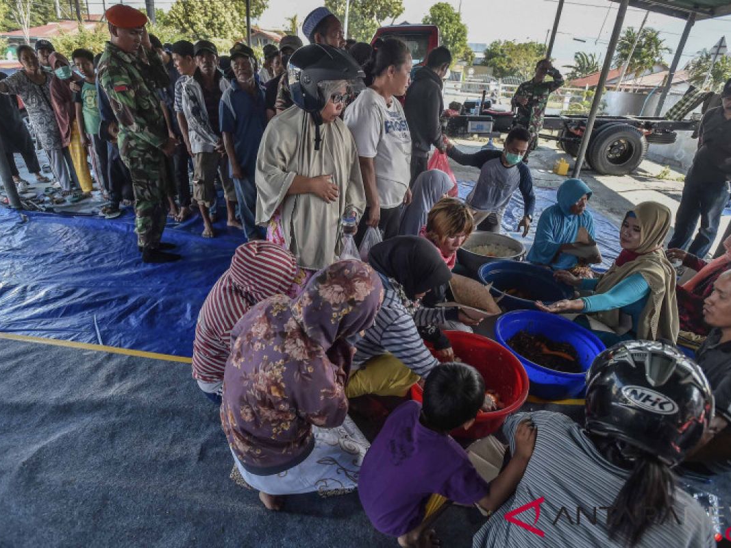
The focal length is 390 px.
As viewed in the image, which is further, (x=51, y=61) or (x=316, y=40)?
(x=51, y=61)

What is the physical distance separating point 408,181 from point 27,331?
2.94 m

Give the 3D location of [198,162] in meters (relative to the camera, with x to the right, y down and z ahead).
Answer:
(-1.74, -1.16, 4.11)

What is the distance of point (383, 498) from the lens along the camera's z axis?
136 cm

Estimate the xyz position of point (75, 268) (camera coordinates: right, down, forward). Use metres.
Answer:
(-2.57, -0.05, 3.51)

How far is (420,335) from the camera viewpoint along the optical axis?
6.73 ft

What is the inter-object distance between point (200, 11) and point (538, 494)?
2948 cm

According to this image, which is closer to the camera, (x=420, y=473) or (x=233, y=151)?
(x=420, y=473)

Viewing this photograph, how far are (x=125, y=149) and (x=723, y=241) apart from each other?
15.9 feet

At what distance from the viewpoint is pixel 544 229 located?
3.15m

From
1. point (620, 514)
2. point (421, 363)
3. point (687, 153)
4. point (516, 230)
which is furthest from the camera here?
point (687, 153)

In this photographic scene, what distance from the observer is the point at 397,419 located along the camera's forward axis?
139 centimetres

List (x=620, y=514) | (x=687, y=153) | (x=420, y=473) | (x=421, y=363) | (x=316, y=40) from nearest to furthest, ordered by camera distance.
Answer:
1. (x=620, y=514)
2. (x=420, y=473)
3. (x=421, y=363)
4. (x=316, y=40)
5. (x=687, y=153)

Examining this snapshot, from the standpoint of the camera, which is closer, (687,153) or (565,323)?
(565,323)

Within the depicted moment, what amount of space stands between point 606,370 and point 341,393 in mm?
841

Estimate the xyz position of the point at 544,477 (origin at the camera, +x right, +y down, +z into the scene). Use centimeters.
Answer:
(49, 56, 106)

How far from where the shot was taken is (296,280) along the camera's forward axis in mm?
2130

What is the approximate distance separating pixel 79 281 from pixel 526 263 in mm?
3644

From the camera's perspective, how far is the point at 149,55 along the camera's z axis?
3427 mm

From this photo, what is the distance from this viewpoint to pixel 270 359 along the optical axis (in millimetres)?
1292

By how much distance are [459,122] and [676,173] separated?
504 centimetres

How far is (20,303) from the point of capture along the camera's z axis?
3030mm

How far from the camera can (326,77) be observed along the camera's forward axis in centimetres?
203
